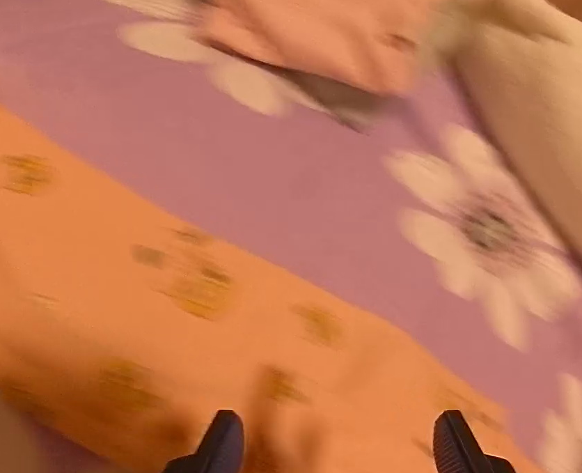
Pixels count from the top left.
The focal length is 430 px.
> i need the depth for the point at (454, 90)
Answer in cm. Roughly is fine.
approximately 45 centimetres
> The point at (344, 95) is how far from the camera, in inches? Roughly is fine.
approximately 15 inches
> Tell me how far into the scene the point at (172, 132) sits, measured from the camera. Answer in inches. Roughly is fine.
approximately 10 inches
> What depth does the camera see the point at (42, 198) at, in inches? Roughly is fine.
approximately 7 inches
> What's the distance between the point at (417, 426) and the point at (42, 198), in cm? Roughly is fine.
approximately 24 centimetres
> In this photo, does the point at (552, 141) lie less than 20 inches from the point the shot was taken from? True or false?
true
